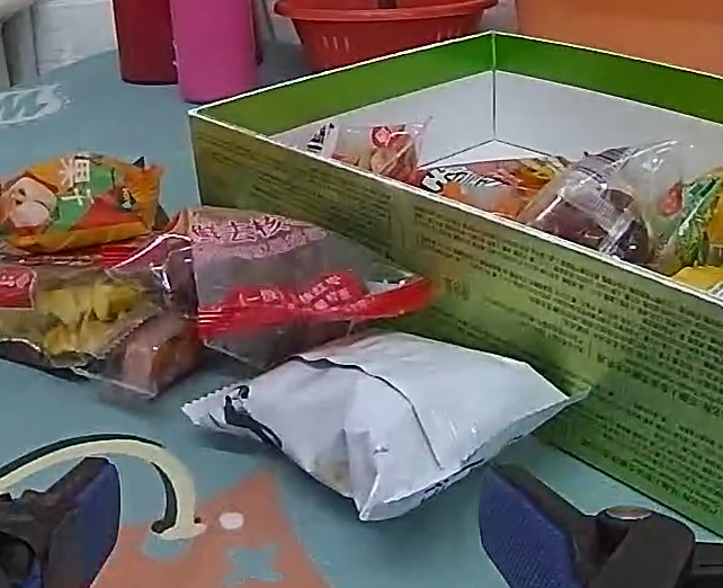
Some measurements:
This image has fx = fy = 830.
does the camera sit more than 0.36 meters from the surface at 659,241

no

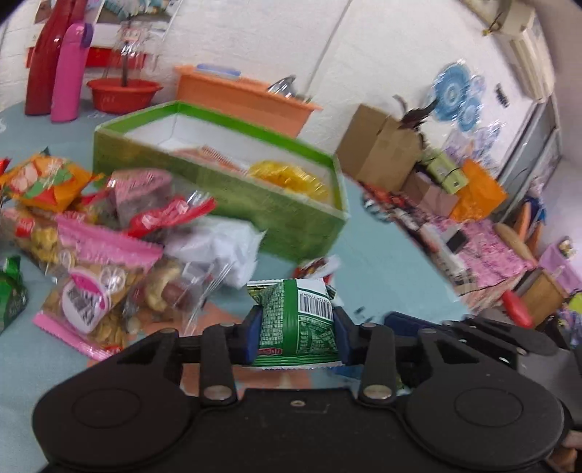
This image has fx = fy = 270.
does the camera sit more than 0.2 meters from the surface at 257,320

no

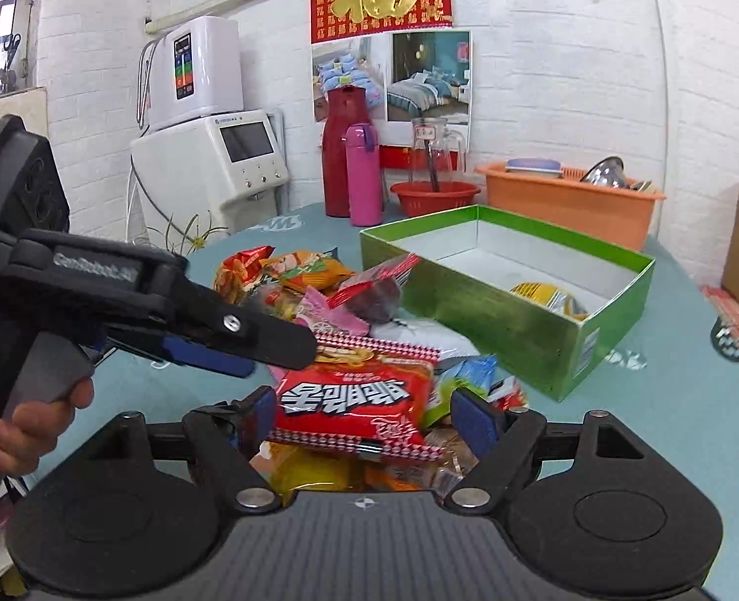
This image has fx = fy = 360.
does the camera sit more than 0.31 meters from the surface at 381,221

yes

